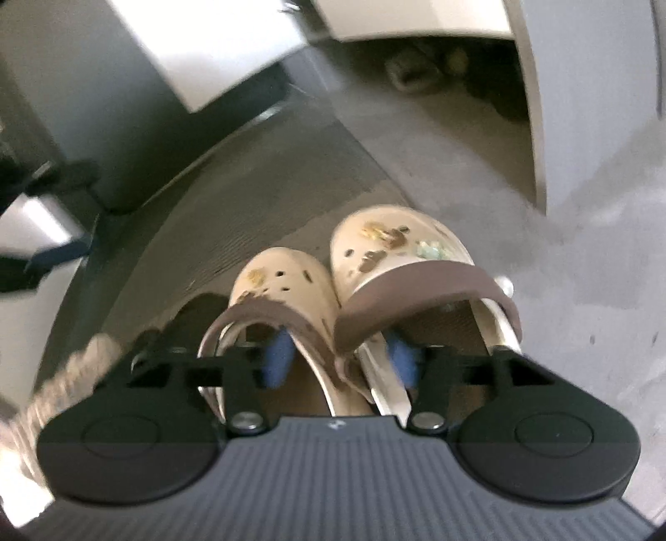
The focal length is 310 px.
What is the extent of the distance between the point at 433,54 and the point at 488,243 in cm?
51.9

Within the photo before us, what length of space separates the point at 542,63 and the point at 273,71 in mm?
807

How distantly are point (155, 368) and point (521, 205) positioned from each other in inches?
11.47

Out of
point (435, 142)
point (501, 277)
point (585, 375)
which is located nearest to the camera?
point (585, 375)

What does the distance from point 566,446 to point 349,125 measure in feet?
1.939

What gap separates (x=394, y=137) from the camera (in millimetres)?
433

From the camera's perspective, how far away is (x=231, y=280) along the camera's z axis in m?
0.372

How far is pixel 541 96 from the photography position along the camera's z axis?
161 millimetres

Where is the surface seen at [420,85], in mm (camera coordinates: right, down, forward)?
(156, -350, 514)

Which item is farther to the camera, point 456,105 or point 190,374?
point 456,105

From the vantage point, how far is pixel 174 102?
0.836 metres

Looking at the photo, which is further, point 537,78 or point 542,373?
point 537,78

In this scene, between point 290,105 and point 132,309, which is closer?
point 132,309

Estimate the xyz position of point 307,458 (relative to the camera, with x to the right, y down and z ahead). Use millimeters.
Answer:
(-6, 35, 48)

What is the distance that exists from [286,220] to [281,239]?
0.120 ft

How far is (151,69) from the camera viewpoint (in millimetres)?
743

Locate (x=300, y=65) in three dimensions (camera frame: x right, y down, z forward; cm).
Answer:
(-11.0, -56.0, 72.8)

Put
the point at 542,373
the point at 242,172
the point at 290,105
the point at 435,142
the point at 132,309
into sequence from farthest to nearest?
1. the point at 290,105
2. the point at 242,172
3. the point at 132,309
4. the point at 435,142
5. the point at 542,373

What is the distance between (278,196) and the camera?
462 mm

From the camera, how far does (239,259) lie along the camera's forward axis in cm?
39.5

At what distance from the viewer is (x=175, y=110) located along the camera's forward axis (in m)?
0.854

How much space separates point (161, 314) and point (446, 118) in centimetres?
51.8

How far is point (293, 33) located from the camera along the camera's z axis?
65.6cm
